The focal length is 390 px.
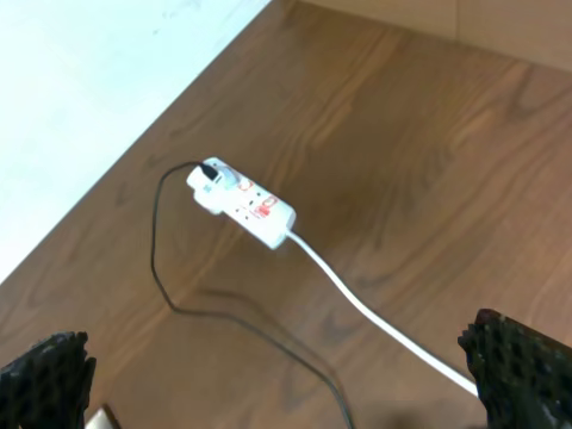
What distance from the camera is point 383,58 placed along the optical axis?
660 millimetres

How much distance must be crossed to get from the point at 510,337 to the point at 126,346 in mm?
587

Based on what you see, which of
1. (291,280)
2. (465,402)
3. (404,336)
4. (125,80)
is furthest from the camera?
(125,80)

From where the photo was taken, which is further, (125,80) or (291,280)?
(125,80)

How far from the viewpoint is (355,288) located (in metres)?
0.50

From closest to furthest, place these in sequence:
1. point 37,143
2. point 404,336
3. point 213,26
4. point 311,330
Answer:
point 404,336 < point 311,330 < point 37,143 < point 213,26

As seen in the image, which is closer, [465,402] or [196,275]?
[465,402]

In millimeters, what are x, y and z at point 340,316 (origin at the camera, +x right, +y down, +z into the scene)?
(68, 128, 492)

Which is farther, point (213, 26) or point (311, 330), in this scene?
point (213, 26)

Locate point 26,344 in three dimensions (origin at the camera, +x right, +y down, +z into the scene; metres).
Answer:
(-0.438, 0.221, 0.623)

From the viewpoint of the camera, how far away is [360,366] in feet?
1.51

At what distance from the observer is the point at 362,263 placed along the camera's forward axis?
513 mm

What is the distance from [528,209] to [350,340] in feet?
0.88

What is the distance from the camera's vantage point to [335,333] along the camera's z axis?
0.48 m

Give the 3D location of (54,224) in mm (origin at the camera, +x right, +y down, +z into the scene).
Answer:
(-458, 20, 734)

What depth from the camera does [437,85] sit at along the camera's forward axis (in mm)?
603

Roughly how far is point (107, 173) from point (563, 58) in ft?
2.52

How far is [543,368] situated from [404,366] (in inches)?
16.23

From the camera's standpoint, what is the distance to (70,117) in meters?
0.65

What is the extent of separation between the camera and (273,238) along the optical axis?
544 millimetres

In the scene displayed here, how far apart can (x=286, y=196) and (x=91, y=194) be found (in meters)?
0.41

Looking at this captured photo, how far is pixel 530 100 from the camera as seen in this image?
1.789 feet

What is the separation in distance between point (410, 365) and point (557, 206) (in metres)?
0.26
